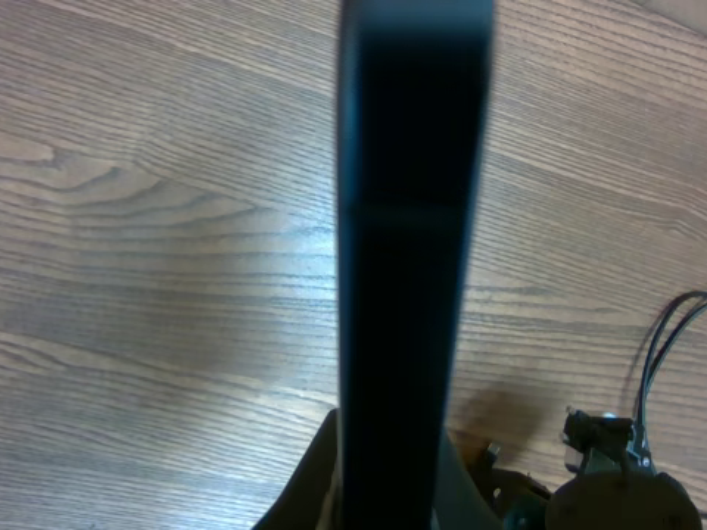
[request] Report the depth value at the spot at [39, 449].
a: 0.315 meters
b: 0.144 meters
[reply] a: 0.315 meters
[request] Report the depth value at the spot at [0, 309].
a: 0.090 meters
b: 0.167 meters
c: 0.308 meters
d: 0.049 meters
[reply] c: 0.308 meters
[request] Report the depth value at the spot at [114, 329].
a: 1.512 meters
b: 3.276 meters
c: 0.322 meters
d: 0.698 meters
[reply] c: 0.322 meters
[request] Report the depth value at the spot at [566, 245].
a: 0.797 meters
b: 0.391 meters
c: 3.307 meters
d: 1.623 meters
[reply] b: 0.391 meters
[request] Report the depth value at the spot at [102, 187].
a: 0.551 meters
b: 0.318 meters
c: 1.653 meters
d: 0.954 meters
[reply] b: 0.318 meters
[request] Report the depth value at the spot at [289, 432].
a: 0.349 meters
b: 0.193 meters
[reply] a: 0.349 meters
